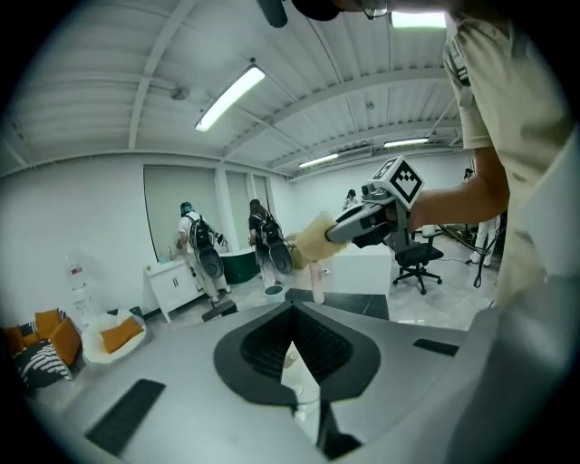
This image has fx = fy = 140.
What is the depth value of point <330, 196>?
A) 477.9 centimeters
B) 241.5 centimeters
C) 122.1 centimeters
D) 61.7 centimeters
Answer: A)
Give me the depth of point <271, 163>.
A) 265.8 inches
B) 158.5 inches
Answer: B)
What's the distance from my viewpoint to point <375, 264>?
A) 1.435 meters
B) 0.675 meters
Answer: A)
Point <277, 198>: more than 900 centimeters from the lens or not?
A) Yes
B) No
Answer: B)
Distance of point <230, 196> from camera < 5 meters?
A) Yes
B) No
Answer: A)
